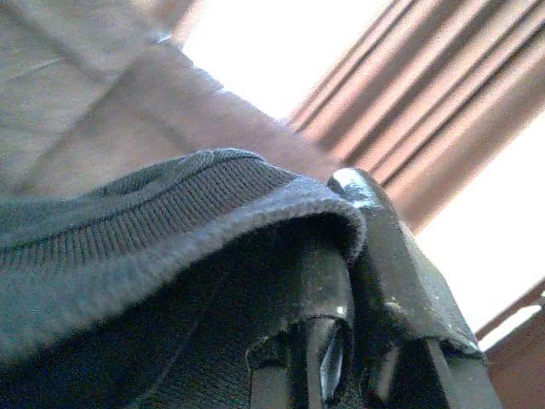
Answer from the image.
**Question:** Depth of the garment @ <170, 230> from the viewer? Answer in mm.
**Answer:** About 70 millimetres.

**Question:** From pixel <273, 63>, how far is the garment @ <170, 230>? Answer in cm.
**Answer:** I'd say 98.1 centimetres.

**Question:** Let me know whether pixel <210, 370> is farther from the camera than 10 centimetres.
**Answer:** no

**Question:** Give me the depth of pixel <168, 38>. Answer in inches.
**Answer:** 33.1 inches or so.

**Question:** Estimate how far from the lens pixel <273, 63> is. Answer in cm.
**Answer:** Roughly 97.2 centimetres from the viewpoint.

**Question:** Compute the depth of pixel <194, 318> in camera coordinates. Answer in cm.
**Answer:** Around 8.0 centimetres.

